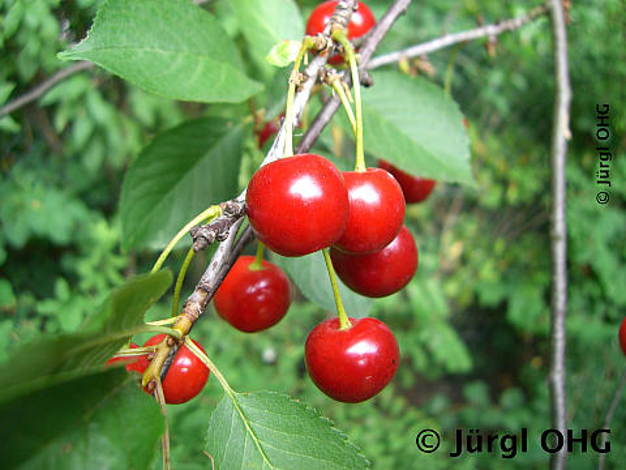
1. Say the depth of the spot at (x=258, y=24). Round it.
20 cm.
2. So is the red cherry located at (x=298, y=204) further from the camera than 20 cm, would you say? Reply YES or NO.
NO.
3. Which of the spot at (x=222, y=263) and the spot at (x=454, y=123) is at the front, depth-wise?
The spot at (x=222, y=263).
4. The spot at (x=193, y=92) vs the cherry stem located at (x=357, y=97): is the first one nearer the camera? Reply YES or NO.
NO.
